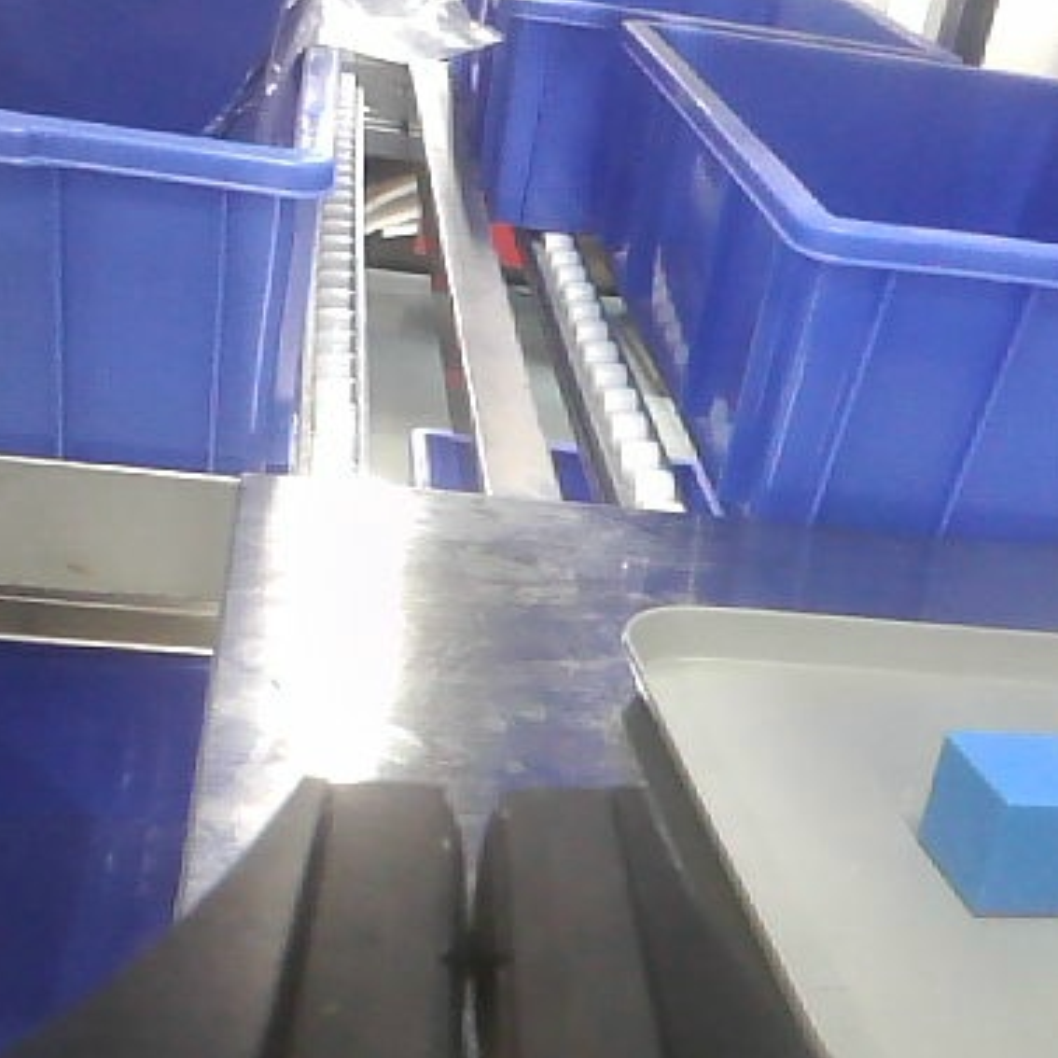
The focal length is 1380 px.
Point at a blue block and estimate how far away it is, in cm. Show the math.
Pixel: (1025, 821)
Opposite edges: (1022, 912), (1028, 733)
Size in the image = sqrt((1028 - 1022)^2 + (912 - 733)^2) = 179 px
Actual size: about 4.8 cm
Distance from the camera = focal length * actual size / size in the image = 1380 * 4.8 / 179 = 37.0 cm
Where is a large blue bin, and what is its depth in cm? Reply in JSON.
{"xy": [572, 130], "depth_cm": 97.9}
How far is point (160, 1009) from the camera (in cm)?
7.8
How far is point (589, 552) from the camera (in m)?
0.552
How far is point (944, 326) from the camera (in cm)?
59.8
